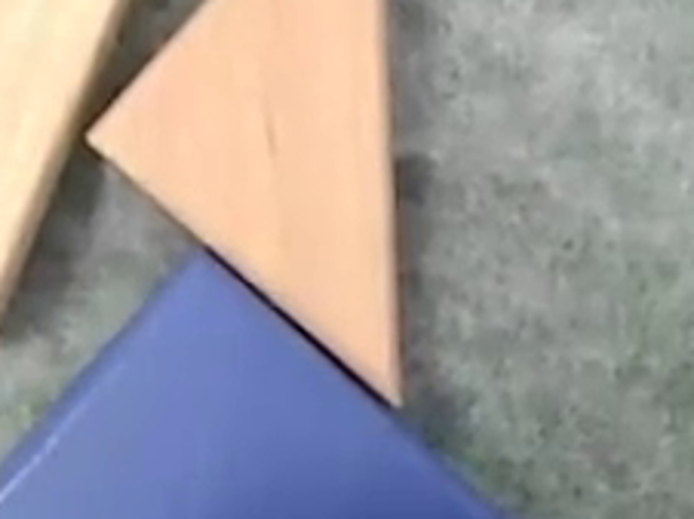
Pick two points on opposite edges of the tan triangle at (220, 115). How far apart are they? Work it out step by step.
Real span ≈ 2.3 cm
Edges: (96, 120), (387, 110)
Span in pixels = √((387 − 96)² + (120 − 110)²) = 291 px
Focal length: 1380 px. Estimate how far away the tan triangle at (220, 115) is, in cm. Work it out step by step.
Distance = focal length × real span ÷ span in pixels = 1380 × 2.3 ÷ 291 = 10.9 cm
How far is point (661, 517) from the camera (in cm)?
13.0
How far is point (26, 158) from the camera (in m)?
0.113
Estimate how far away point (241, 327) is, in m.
0.112
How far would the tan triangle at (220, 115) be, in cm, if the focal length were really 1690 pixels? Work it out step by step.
Distance = focal length × real span ÷ span in pixels = 1690 × 2.3 ÷ 291 = 13.4 cm
